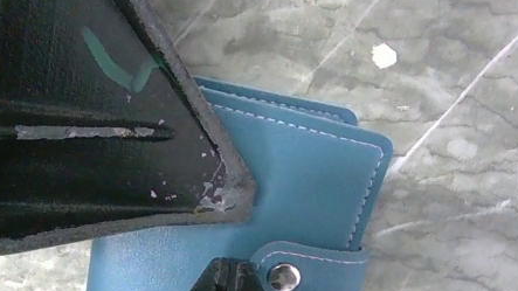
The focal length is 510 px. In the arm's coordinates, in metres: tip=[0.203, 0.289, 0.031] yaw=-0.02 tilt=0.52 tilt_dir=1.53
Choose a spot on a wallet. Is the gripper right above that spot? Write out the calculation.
Wallet: pixel (317, 159)
Going straight down, the gripper lands at: (235, 241)
Offset right in the image ≈ 0.024 m
Offset up in the image ≈ 0.032 m
Image right, in the arm's axes = (cos(yaw), sin(yaw)) = (cos(-0.02), sin(-0.02)) = (1.000, -0.020)
Image up, in the arm's axes = (-sin(yaw), cos(yaw)) = (0.020, 1.000)
Move = offset right · image right + offset up · image up = 0.024 · (1.000, -0.020) + 0.032 · (0.020, 1.000) = (0.025, 0.032) m
Target = tip + move = (0.203, 0.289) + (0.025, 0.032) = (0.228, 0.321) m
Length of the move = √(0.025² + 0.032²) = 0.041 m
Lined up (within 0.02 m)? 0.041 ≥ 0.02, so no
